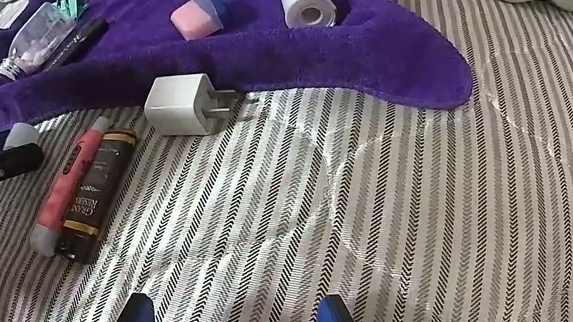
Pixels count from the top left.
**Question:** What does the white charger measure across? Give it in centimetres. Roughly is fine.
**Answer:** 3 cm

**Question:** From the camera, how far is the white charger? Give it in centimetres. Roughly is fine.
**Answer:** 17 cm

